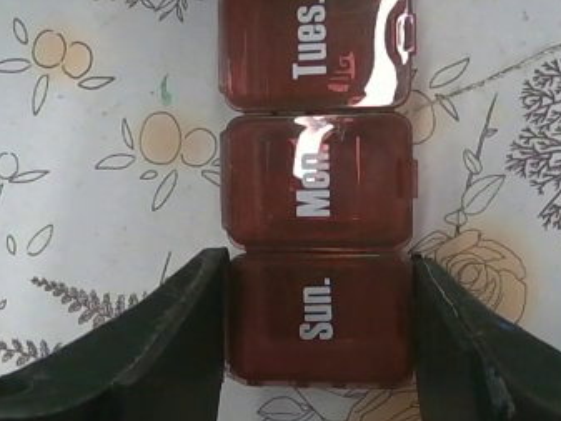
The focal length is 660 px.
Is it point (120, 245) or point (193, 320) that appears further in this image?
point (120, 245)

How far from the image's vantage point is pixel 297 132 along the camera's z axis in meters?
0.131

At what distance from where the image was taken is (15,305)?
17.2 centimetres

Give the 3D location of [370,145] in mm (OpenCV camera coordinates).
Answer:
(18, -13, 128)

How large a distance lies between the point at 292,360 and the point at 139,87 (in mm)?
76

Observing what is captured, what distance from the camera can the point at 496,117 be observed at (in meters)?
0.145

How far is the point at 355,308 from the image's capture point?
131 millimetres

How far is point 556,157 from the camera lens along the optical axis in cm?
14.4

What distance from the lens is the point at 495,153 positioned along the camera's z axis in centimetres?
14.6

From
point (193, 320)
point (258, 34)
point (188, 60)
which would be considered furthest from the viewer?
point (188, 60)

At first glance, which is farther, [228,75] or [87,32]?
[87,32]

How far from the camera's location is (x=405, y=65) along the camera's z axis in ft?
0.409

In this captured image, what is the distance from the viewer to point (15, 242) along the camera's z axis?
0.561ft

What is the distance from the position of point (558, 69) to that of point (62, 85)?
0.119 metres

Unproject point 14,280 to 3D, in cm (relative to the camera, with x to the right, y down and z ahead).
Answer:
(-6.8, 1.8, 17.2)

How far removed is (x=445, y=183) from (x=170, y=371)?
82 mm

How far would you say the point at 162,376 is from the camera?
91 mm

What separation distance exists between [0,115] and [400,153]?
104 millimetres

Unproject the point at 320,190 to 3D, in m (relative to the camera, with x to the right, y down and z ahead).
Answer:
(0.008, -0.004, 0.130)

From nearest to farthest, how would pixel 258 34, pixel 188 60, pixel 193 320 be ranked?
pixel 193 320, pixel 258 34, pixel 188 60

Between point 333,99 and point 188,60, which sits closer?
point 333,99
